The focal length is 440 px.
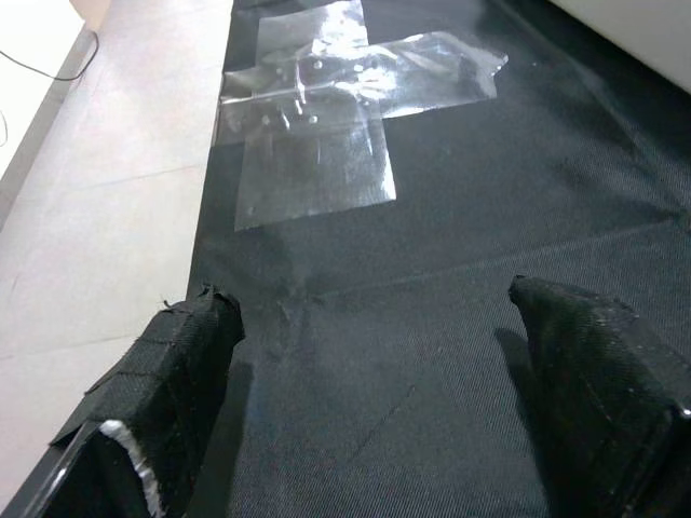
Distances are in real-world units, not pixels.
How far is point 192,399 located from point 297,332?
0.197 ft

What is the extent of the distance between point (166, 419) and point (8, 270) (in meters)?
1.225

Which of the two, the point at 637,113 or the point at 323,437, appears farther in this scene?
the point at 637,113

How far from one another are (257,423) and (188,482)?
0.125 ft

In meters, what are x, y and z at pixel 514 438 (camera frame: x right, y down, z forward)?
(0.035, 0.039, 0.097)

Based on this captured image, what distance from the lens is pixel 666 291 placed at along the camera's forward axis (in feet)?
0.393

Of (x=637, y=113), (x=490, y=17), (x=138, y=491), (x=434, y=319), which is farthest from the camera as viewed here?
(x=490, y=17)

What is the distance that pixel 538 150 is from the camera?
165mm

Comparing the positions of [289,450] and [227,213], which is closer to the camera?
[289,450]

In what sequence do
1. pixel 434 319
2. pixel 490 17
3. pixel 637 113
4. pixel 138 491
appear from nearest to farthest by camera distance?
1. pixel 138 491
2. pixel 434 319
3. pixel 637 113
4. pixel 490 17

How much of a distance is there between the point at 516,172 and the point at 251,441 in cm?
12.5

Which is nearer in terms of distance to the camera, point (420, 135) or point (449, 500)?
point (449, 500)

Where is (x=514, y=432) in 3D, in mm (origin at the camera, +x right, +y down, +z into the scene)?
(36, 38, 98)

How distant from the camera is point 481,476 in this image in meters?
0.097

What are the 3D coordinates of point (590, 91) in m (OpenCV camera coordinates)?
(0.095, -0.069, 0.178)

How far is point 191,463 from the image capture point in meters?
0.075

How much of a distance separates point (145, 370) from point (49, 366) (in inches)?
41.43

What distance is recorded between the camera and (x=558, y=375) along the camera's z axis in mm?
81

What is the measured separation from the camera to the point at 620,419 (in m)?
0.065

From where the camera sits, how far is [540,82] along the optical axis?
0.189 metres

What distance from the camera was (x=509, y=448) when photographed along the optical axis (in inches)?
3.80

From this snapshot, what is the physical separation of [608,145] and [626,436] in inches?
4.97

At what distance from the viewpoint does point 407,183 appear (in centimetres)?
16.6
